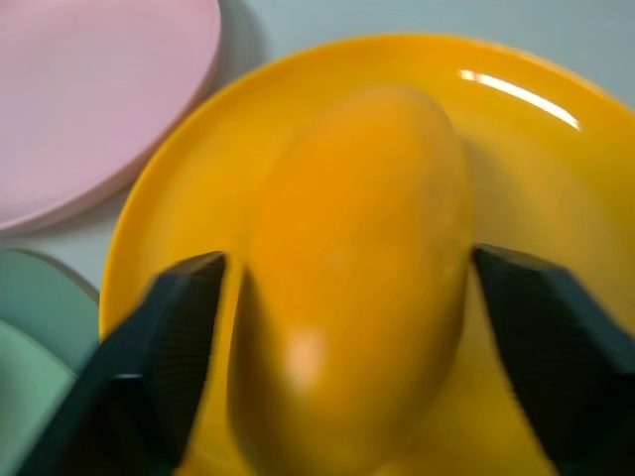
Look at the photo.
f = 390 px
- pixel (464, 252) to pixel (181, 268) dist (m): 0.07
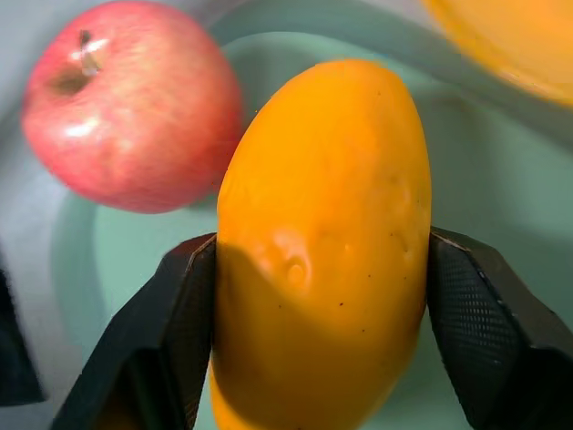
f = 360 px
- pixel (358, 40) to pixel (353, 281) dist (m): 0.11
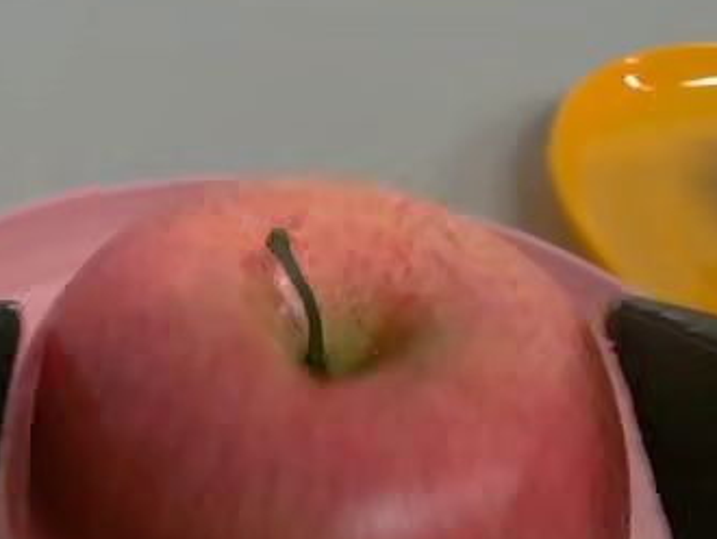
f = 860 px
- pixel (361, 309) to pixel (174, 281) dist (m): 0.02
